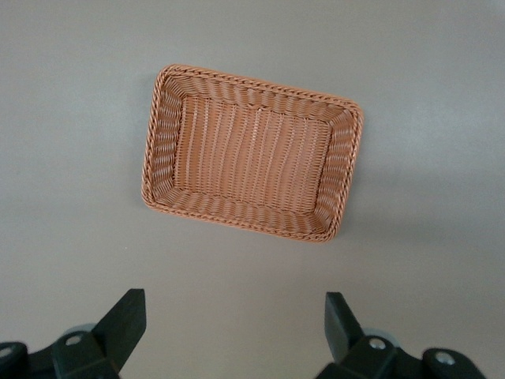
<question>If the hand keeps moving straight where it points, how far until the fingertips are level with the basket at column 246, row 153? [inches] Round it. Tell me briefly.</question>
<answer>16 inches ahead.</answer>
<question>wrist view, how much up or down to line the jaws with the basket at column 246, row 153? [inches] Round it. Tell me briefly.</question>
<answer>Shift 4 inches up to line up.</answer>
